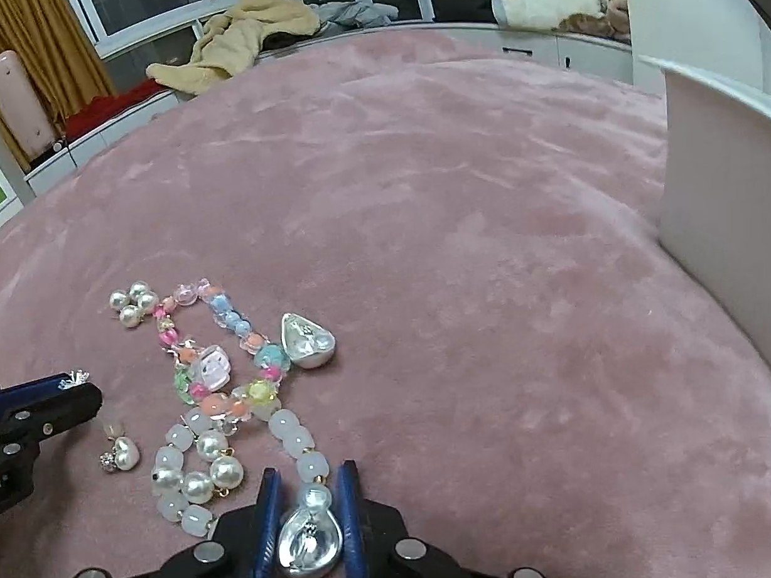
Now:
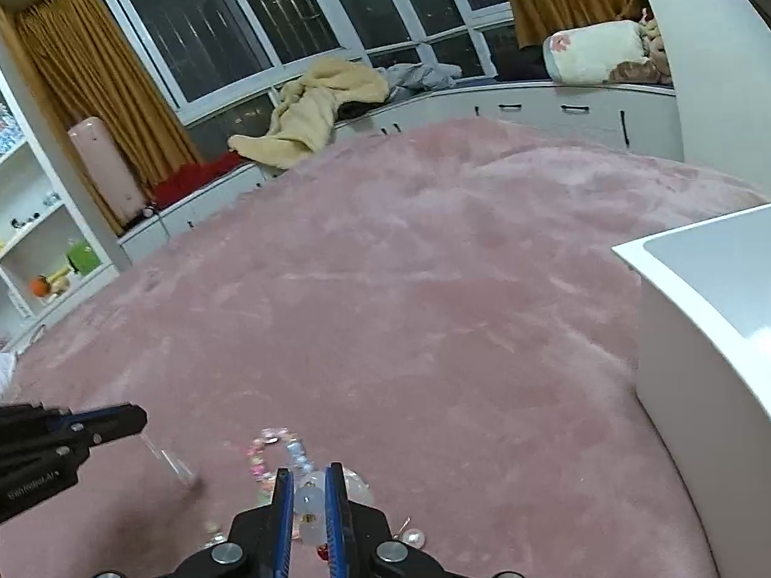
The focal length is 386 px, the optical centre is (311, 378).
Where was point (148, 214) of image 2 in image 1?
[57, 148]
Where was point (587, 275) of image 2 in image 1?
[571, 140]
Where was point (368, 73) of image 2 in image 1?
[299, 8]
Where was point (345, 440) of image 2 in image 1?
[301, 284]
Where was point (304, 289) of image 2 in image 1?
[230, 152]
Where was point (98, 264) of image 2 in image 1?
[2, 199]
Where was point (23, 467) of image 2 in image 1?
moved
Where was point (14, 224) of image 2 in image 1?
out of view
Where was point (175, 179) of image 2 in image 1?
[87, 111]
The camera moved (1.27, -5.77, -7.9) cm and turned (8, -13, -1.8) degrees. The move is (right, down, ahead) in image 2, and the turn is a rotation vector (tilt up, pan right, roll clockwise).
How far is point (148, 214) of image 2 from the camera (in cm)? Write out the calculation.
In image 1: (57, 148)
Lens distortion: too large to triangulate
Estimated depth: about 158.6 cm
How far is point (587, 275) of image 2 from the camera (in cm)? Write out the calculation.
In image 1: (571, 140)
Lens distortion: too large to triangulate
Estimated depth: about 24.3 cm
